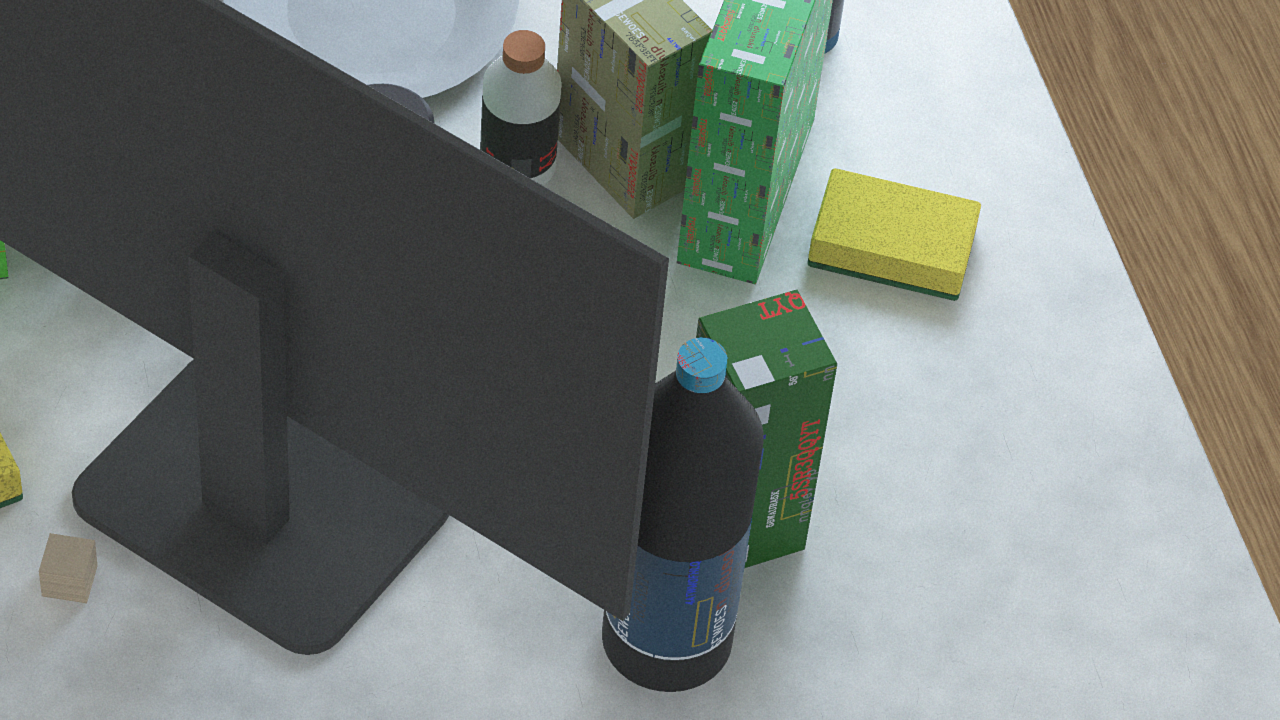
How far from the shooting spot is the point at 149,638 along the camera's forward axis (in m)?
2.44

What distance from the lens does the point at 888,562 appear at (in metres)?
2.51

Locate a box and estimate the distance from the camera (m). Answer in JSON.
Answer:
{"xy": [630, 94], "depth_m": 2.583}

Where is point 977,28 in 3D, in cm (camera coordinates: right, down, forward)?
(25.8, -25.3, 280.9)

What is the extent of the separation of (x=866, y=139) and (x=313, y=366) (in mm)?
577

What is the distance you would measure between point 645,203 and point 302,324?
1.427 ft

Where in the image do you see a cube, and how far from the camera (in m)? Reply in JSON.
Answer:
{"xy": [68, 568], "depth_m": 2.428}

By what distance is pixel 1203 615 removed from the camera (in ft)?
8.20

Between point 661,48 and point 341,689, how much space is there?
19.67 inches

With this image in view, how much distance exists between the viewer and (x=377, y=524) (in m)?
2.49

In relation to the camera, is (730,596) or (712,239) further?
(712,239)

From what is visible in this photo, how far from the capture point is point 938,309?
104.06 inches

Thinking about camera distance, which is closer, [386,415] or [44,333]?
[386,415]

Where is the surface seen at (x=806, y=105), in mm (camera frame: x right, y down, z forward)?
(120, -184, 2656)

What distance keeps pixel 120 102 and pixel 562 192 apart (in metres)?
0.51

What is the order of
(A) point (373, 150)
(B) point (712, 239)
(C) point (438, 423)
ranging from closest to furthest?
1. (A) point (373, 150)
2. (C) point (438, 423)
3. (B) point (712, 239)

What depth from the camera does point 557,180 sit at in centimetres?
269.3

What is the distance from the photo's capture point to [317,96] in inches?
83.37

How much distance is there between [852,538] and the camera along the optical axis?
2519 millimetres
